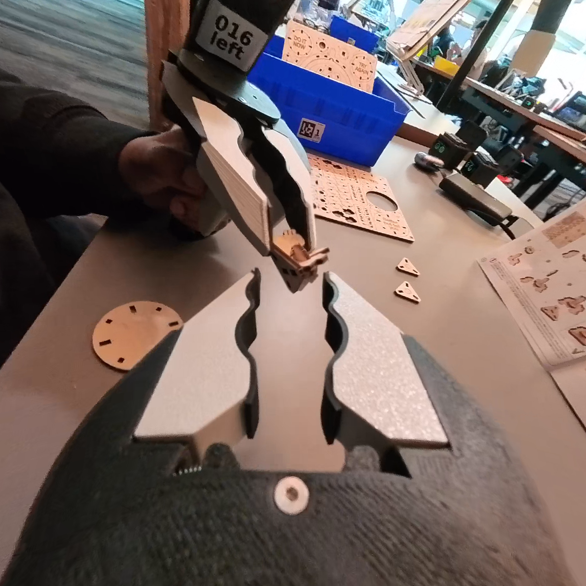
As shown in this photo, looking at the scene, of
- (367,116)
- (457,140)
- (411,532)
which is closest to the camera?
(411,532)

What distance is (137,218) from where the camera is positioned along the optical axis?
0.254 metres

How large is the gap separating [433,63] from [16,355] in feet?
16.438

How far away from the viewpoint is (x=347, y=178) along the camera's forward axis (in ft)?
1.502

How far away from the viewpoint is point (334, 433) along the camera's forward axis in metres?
0.077

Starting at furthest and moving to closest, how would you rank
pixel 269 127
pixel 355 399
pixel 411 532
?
pixel 269 127
pixel 355 399
pixel 411 532

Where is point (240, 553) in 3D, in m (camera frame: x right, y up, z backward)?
(-0.008, -0.040, -0.042)

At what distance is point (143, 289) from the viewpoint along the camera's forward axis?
212 millimetres

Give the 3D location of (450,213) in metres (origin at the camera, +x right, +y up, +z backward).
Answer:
(0.276, 0.139, -0.502)

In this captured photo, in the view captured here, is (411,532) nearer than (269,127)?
Yes

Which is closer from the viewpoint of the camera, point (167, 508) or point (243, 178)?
point (167, 508)

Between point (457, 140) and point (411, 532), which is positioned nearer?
point (411, 532)

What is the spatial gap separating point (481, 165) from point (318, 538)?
75.3 centimetres

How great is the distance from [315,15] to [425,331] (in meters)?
2.021

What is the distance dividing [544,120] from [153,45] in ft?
7.744

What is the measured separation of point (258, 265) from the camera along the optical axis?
266 millimetres

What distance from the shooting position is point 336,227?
35.6cm

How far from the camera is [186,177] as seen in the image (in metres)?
0.193

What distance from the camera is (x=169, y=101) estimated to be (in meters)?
0.152

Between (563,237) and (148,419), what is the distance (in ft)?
1.512

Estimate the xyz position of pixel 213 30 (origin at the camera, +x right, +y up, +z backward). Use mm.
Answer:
(-50, 166, -185)

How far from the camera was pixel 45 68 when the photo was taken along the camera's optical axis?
1.950m
